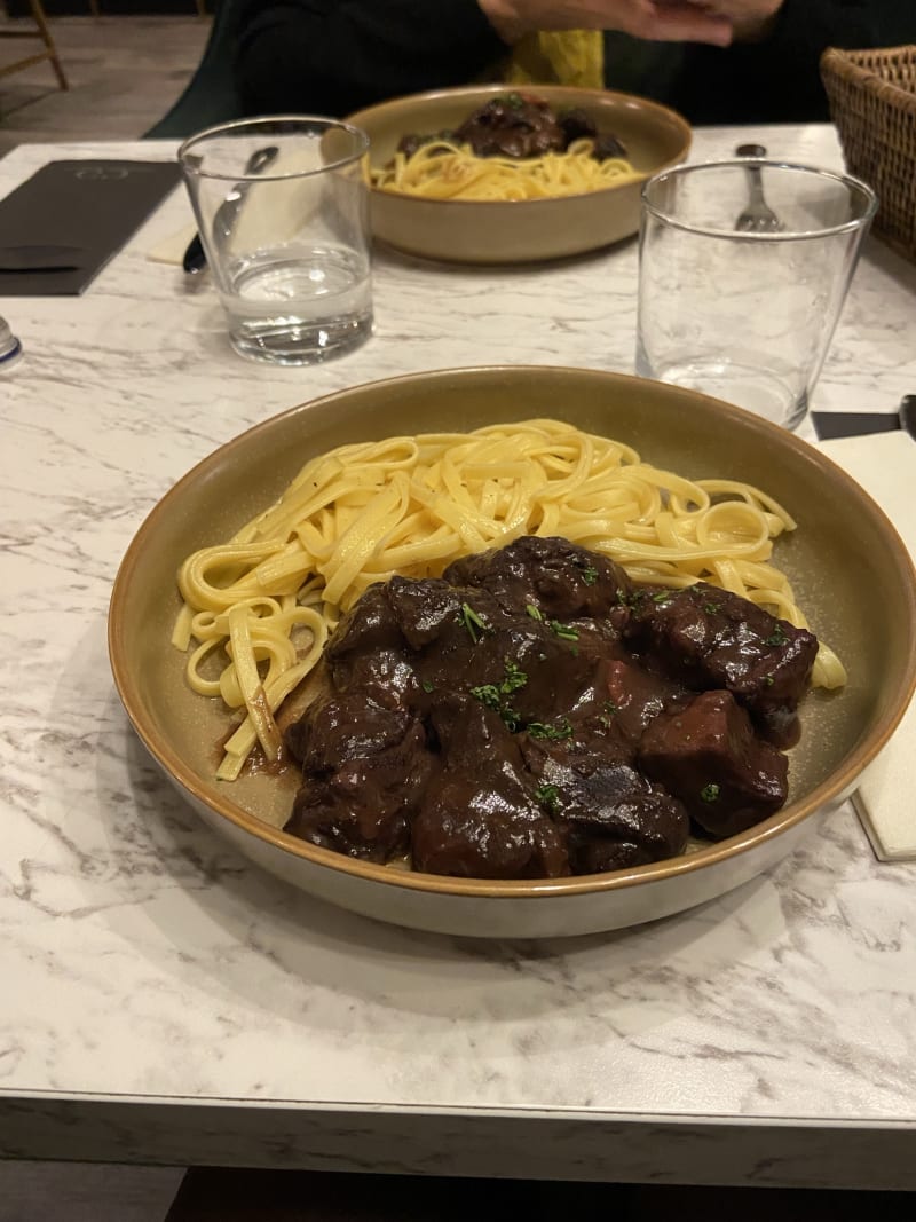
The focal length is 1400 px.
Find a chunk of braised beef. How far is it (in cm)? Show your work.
Position in the image: (728, 651)
Edge pixels: (633, 599), (804, 692)
Size in the image = sqrt((804 - 633)^2 + (692 - 599)^2) = 195 px
Real size: about 5.3 cm
Distance = focal length * real size / size in the image = 1400 * 5.3 / 195 = 38.1 cm
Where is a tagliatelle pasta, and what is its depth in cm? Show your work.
Position in the image: (441, 527)
Edge pixels: (182, 596), (764, 493)
Size in the image = sqrt((764 - 182)^2 + (596 - 493)^2) = 591 px
Real size: about 18.3 cm
Distance = focal length * real size / size in the image = 1400 * 18.3 / 591 = 43.4 cm
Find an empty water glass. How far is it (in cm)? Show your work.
Position in the image: (747, 280)
Edge pixels: (710, 393), (783, 165)
Size in the image = sqrt((783 - 710)^2 + (393 - 165)^2) = 239 px
Real size: about 8.8 cm
Distance = focal length * real size / size in the image = 1400 * 8.8 / 239 = 51.5 cm
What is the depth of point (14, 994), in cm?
35.2
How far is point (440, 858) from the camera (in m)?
0.344
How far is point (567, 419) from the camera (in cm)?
47.1
